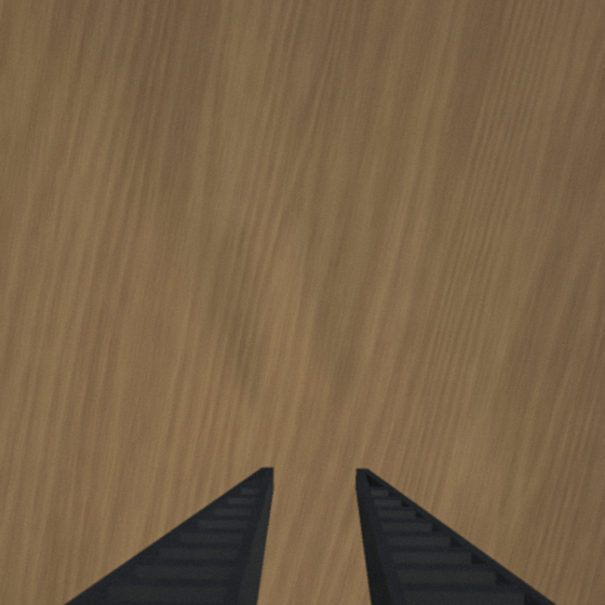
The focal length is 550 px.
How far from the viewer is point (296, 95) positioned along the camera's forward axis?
0.155 m

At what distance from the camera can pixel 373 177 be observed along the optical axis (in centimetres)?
15.7

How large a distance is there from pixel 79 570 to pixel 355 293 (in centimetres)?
12.2

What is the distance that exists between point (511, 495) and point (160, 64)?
0.162m

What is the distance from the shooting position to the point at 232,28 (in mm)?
154

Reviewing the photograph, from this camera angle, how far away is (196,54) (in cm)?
15.5

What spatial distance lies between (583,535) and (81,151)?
18.6 centimetres

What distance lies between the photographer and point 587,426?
0.163m

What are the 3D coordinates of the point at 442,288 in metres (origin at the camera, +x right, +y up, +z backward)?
(0.040, 0.004, -0.160)

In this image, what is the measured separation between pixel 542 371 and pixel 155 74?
140 millimetres

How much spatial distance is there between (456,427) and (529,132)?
0.087 meters

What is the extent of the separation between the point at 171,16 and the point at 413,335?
0.113m

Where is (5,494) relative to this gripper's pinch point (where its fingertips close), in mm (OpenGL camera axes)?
(-95, -10, -15)

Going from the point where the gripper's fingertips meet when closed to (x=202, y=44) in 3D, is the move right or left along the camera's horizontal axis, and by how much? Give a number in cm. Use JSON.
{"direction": "left", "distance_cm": 3.1}

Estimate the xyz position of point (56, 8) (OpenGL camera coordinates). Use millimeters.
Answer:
(-69, 82, -155)

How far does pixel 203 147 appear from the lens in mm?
158

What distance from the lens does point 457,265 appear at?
0.159 m

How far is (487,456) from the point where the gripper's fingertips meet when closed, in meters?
0.053

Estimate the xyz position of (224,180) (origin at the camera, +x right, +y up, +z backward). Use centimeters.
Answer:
(-2.2, 3.5, -15.9)

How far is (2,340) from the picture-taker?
0.166 metres

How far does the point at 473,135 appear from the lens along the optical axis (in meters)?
0.155
